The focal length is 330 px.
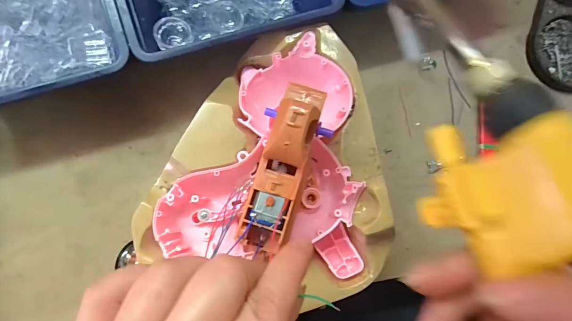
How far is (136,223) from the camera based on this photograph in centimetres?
19.8

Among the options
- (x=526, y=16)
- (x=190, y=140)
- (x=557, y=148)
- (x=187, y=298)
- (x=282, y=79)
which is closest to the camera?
(x=557, y=148)

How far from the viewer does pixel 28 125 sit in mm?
251

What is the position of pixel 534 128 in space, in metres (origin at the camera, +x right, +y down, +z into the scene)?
(0.070, -0.009, 0.092)

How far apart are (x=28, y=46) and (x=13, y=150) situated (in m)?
0.082

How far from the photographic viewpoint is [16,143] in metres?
0.246

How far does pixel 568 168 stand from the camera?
0.089m

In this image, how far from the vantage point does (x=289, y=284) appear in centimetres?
12.3

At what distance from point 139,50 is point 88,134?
0.093m

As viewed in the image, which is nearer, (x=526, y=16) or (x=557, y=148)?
(x=557, y=148)

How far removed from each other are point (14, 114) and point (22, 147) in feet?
0.090

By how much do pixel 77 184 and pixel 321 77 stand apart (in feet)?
0.642

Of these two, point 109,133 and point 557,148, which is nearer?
point 557,148

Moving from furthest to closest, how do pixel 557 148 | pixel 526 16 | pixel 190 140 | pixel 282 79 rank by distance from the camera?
pixel 526 16 → pixel 282 79 → pixel 190 140 → pixel 557 148

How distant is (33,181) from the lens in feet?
0.788

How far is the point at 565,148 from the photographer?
0.089 metres

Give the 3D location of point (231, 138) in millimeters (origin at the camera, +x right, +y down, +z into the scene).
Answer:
(-34, -14, 207)

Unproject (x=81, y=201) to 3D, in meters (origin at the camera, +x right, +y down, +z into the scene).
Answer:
(-0.151, 0.031, 0.243)

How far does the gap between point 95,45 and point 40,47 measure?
0.112 feet

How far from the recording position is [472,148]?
266 millimetres

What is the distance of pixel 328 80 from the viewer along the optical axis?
226 millimetres

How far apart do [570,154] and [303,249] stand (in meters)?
0.094

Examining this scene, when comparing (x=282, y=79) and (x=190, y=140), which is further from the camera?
(x=282, y=79)
